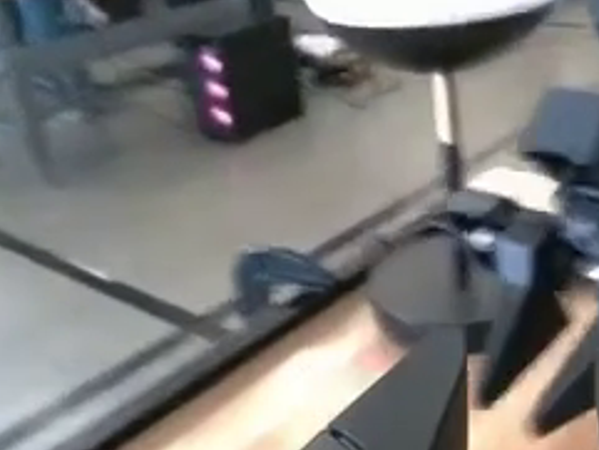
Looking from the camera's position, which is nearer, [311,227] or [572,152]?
[572,152]

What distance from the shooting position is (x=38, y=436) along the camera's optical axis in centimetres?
213.3

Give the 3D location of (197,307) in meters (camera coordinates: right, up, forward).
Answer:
(-0.294, -0.250, 2.573)

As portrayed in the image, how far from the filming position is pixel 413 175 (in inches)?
129.48

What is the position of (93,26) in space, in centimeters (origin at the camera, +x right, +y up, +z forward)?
(-86.2, 86.2, 374.7)

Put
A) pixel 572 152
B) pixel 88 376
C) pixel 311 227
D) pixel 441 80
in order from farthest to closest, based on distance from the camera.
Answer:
pixel 311 227
pixel 88 376
pixel 441 80
pixel 572 152

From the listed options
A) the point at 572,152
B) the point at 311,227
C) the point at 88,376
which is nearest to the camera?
the point at 572,152

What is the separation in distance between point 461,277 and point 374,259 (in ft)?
0.351

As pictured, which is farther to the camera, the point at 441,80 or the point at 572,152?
the point at 441,80

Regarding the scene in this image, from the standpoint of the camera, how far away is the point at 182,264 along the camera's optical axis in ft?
9.375

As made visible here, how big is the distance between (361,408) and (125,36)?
387.8cm

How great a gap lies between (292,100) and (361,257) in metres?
3.305

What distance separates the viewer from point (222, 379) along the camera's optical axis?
25.72 inches

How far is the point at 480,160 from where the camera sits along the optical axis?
10.707 feet

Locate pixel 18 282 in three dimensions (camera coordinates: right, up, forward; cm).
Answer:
(-90.8, -19.1, 293.4)

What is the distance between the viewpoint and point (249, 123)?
3.893m

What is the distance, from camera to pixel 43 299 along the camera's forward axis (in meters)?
2.790

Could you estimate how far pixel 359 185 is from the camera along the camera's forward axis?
10.699 ft

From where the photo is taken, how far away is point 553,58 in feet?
14.359

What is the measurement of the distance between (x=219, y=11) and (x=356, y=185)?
1312mm

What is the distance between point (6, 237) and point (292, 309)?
2797mm

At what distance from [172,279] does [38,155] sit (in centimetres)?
128.5

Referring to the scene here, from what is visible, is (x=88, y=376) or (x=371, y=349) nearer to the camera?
(x=371, y=349)
